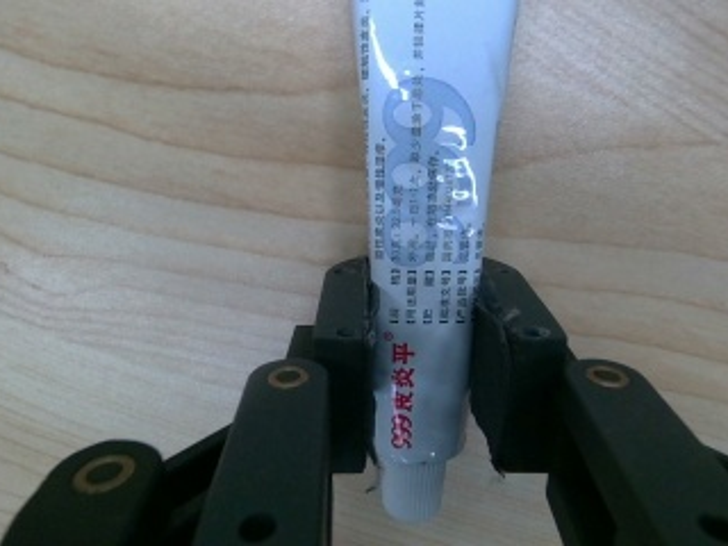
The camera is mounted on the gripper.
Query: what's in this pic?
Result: A black two-jaw gripper is holding a white tube with red and dark printed text over a light wood-grain surface.
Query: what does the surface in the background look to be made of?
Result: It looks like light-coloured wood or a wood-effect laminate.
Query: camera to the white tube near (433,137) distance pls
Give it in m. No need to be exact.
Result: 0.07 m.
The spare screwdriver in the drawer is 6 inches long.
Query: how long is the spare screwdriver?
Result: The spare screwdriver is 6 inches long.
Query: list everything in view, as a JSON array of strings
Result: ["white tube with a ribbed cap", "black gripper jaws", "light wood-grain surface"]
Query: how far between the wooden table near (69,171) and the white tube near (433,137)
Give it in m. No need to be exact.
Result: Close to 0.08 m.
